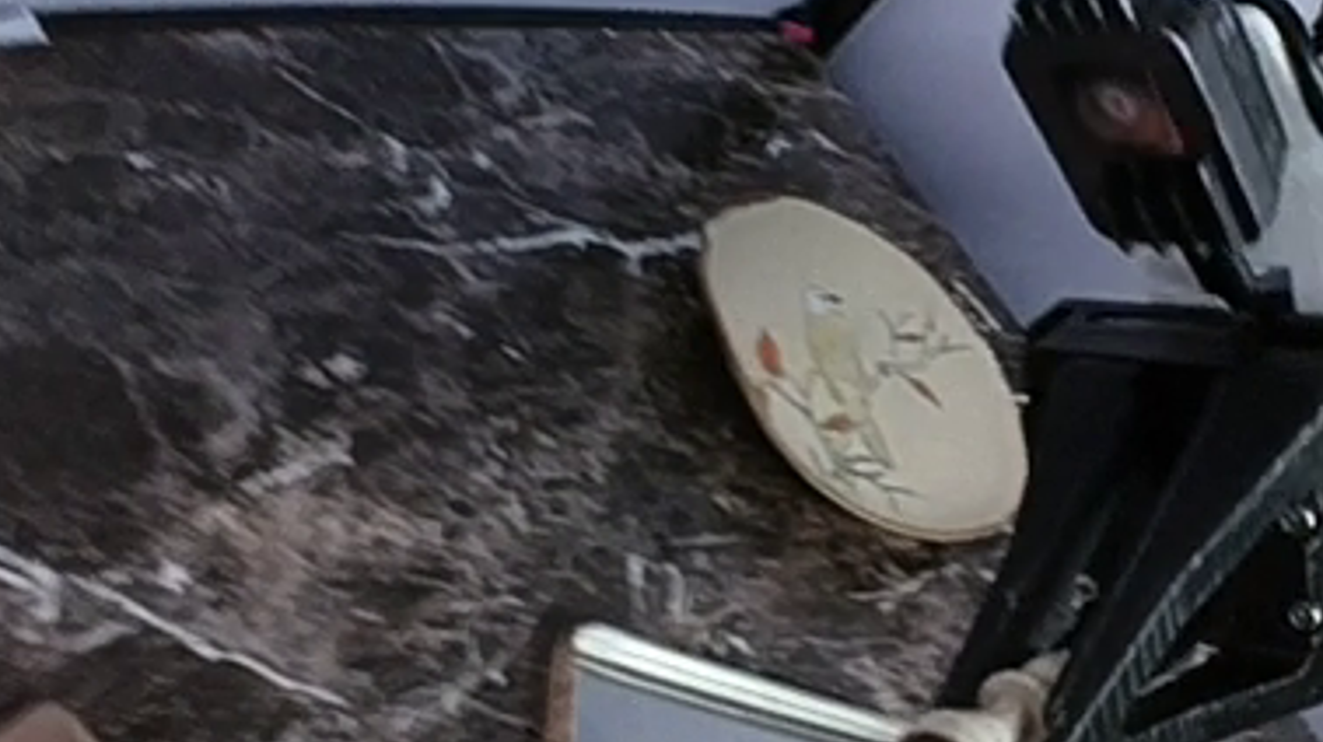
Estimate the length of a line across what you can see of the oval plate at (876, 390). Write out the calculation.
True span: about 19.3 cm
Edges: (737, 211), (990, 533)
Apparent span = sqrt((990 - 737)^2 + (533 - 211)^2) = 410 px
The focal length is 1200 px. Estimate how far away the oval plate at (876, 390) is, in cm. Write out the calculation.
Distance = focal length * true span / apparent span = 1200 * 19.3 / 410 = 56.5 cm
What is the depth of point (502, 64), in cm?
56.8
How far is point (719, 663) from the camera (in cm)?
43.0
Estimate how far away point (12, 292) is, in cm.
32.7
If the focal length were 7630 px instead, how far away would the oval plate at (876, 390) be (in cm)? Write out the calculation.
Distance = focal length * true span / apparent span = 7630 * 19.3 / 410 = 359.2 cm
